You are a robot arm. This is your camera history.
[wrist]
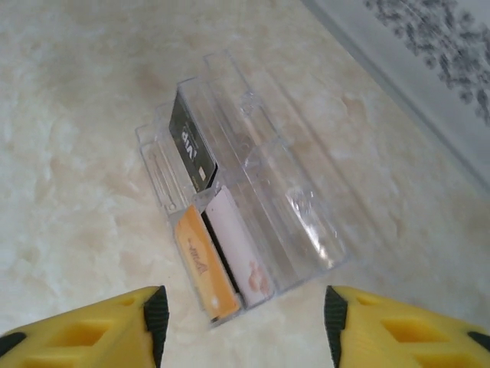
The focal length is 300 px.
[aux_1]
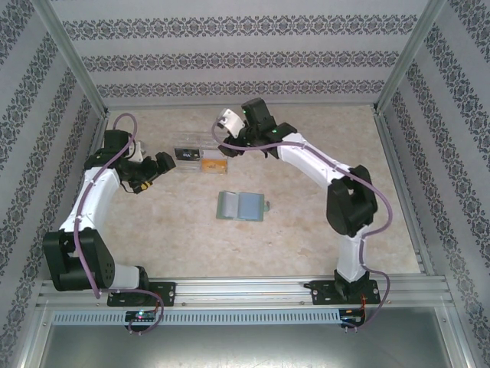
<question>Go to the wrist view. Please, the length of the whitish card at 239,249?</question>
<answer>8.4 cm</answer>
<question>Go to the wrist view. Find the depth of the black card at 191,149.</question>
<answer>26.4 cm</answer>
